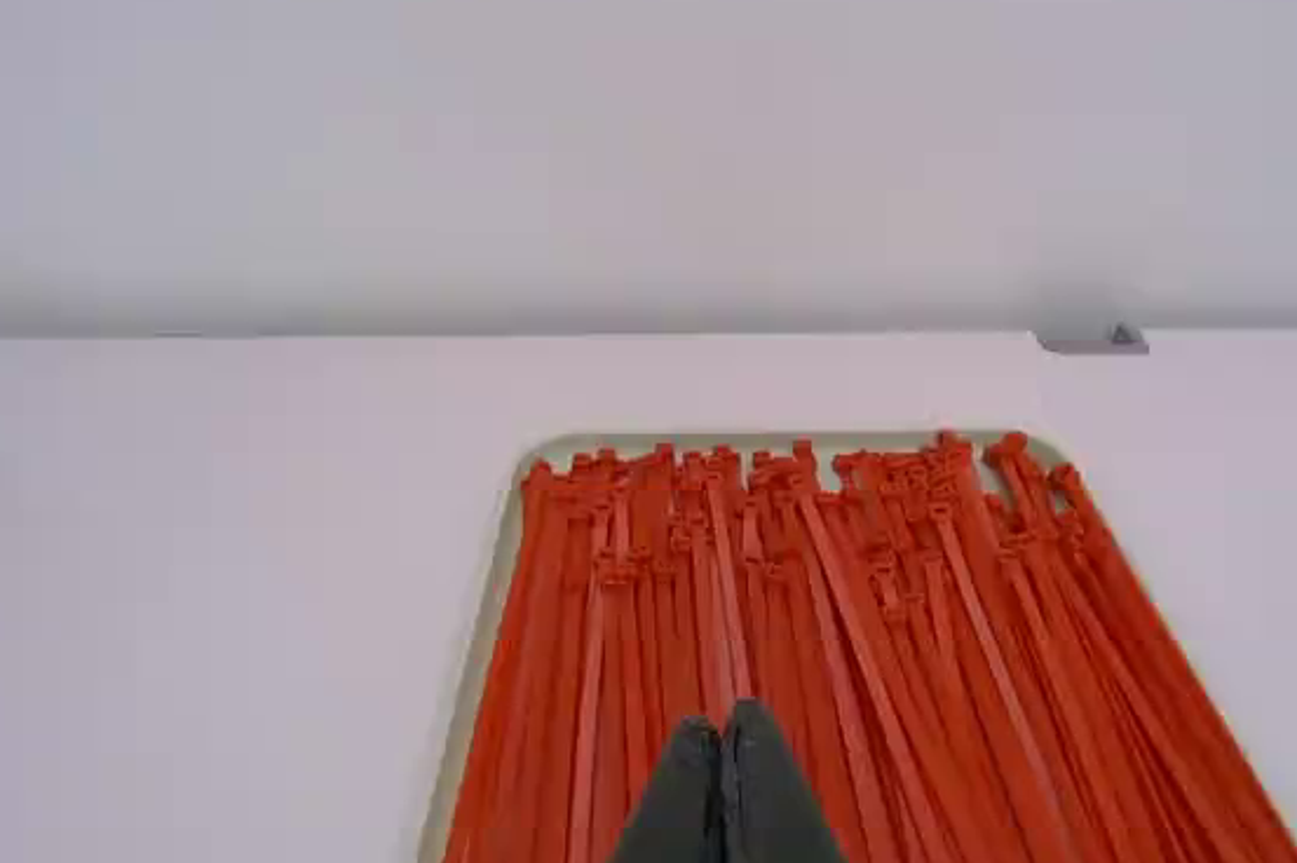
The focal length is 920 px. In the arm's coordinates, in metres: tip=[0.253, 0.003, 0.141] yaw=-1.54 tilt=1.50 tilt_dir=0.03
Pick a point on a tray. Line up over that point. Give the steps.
Tray: at (477, 674)
Going straight down, the gripper lands: below the image
Offset right in the image ≈ -0.090 m
Offset up in the image ≈ 0.178 m
Image right, in the arm's axes = (cos(yaw), sin(yaw)) = (cos(-1.54), sin(-1.54)) = (0.031, -1.000)
Image up, in the arm's axes = (-sin(yaw), cos(yaw)) = (1.000, 0.031)
Move = offset right × image right + offset up × image up = -0.090 × (0.031, -1.000) + 0.178 × (1.000, 0.031) = (0.175, 0.096) m
New position = tip + move = (0.253, 0.003) + (0.175, 0.096) = (0.428, 0.099) m
Length of the move = √(0.175² + 0.096²) = 0.200 m
Lined up before the move (within 0.02 m)? 0.200 ≥ 0.02, so no
